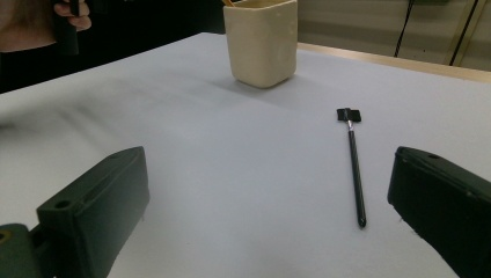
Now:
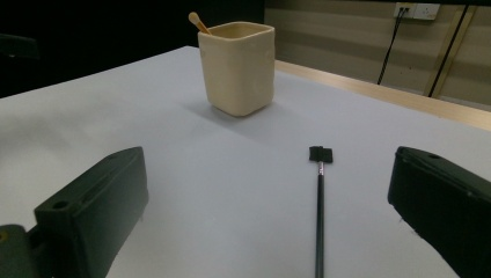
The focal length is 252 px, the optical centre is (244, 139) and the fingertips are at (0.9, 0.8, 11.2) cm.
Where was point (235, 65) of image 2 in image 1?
[262, 34]
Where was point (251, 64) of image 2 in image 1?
[276, 33]
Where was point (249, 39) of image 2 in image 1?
[275, 9]
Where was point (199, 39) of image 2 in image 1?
[225, 13]
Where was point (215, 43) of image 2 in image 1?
[241, 14]
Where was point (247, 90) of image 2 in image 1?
[272, 61]
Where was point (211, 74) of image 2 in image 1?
[236, 47]
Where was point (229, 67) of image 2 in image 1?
[256, 37]
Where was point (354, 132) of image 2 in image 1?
[379, 96]
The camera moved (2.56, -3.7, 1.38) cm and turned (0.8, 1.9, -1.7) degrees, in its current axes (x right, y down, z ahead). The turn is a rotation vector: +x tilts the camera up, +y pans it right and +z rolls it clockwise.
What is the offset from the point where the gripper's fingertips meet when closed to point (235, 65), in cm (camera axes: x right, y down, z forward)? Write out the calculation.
Match in image 1: (262, 34)
Lens distortion: small
With the camera's turn undone = (262, 34) rotated by (-0.8, -1.9, 1.7) degrees = (257, 39)
Disparity in y = 39 - 65 = -26 px
Pixels from centre = 39 - 139 = -100 px
Depth = (focal length * move down - pixels from centre * move ahead) / disparity = (252 * (-3.7) - (-100) * 1.38) / (-26) = (-932.4 - (-138)) / (-26) = -794.4 / (-26) = 30.6 cm
Right of the camera = (x - centre x) * depth / focal length = (235 - 244) * 30.6 / 252 = -1.1 cm
Down from the camera = (y - centre y) * depth / focal length = (65 - 139) * 30.6 / 252 = -9.0 cm
Offset = (right, down, depth) - fingertips = (-1.1, -9.0, 30.6) - (0.9, 0.8, 11.2) = (-2.0, -9.8, 19.4) cm
Between the fingers? no
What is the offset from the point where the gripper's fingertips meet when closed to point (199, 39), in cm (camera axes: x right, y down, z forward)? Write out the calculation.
Match in image 1: (225, 13)
Lens distortion: small
With the camera's turn undone = (225, 13) rotated by (-0.8, -1.9, 1.7) degrees = (220, 16)
Disparity in y = 16 - 39 = -23 px
Pixels from centre = 16 - 139 = -123 px
Depth = (focal length * move down - pixels from centre * move ahead) / disparity = (252 * (-3.7) - (-123) * 1.38) / (-23) = (-932.4 - (-169.74)) / (-23) = -762.66 / (-23) = 33.2 cm
Right of the camera = (x - centre x) * depth / focal length = (199 - 244) * 33.2 / 252 = -5.9 cm
Down from the camera = (y - centre y) * depth / focal length = (39 - 139) * 33.2 / 252 = -13.2 cm
Offset = (right, down, depth) - fingertips = (-5.9, -13.2, 33.2) - (0.9, 0.8, 11.2) = (-6.8, -14.0, 22.0) cm
Between the fingers? no
